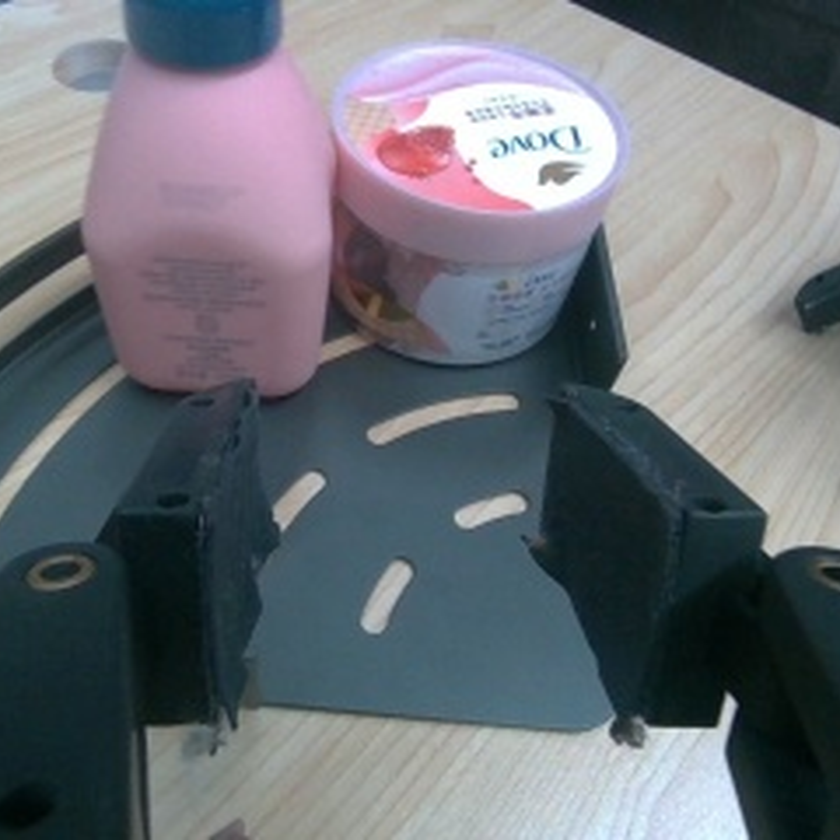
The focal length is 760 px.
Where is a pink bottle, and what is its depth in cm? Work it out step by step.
Location: (215, 155)
Edges: (85, 197), (330, 197)
Size in the image = 330 - 85 = 245 px
Physical size: about 6.5 cm
Depth = focal length * physical size / size in the image = 760 * 6.5 / 245 = 20.2 cm
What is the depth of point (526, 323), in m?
0.262
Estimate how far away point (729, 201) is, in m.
0.347
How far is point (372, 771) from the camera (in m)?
0.195
